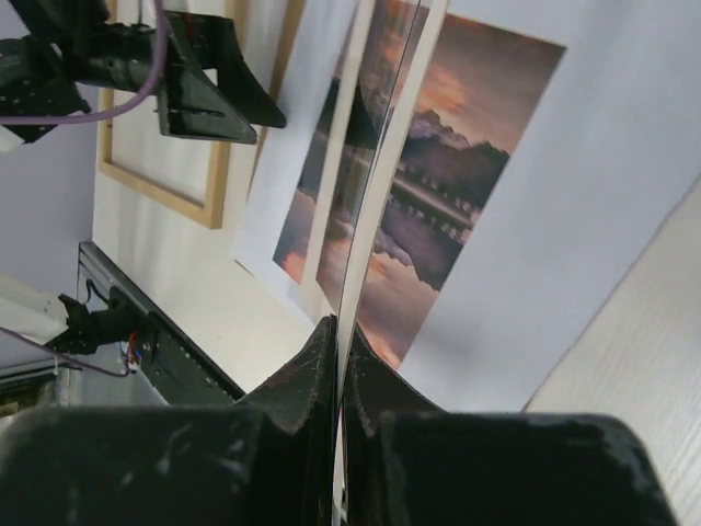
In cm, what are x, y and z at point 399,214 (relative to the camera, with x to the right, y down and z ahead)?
(4.3, -4.6, 37.6)

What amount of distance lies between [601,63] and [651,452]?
0.245 meters

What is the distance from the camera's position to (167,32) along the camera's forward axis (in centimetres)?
35.2

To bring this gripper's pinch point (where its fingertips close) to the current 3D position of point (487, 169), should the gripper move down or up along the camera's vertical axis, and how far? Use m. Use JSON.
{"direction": "up", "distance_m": 0.093}

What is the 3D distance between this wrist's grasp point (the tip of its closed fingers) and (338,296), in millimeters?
283

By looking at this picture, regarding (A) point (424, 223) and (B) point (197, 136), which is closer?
(A) point (424, 223)

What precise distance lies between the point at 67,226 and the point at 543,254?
100.0 centimetres

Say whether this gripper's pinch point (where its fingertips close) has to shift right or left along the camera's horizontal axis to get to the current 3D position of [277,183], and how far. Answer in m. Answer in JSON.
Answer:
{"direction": "left", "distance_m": 0.078}

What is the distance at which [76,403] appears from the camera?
109.5 cm

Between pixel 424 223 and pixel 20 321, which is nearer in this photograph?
pixel 424 223

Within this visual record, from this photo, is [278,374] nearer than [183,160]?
Yes

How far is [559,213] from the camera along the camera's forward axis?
289 millimetres

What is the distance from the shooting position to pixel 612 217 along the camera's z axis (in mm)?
268

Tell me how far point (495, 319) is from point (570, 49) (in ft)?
0.625

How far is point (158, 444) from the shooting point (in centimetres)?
3.2

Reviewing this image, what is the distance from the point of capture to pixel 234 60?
44.3 centimetres

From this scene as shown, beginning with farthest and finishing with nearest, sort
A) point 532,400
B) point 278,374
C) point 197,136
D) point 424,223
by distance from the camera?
point 197,136, point 424,223, point 532,400, point 278,374

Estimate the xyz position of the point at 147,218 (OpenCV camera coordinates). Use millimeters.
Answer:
(-342, -81, 719)

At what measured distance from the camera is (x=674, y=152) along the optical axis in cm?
24.5

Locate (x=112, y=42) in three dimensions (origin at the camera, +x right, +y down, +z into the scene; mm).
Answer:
(-220, -208, 392)

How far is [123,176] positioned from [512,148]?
2.264 ft

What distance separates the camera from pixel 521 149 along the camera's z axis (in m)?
0.301

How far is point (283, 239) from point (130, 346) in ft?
1.562

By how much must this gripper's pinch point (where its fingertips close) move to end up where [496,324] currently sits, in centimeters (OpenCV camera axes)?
(11.5, 2.4, 17.7)

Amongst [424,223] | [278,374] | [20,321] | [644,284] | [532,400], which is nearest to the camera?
[278,374]

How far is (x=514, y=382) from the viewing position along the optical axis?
0.321 m
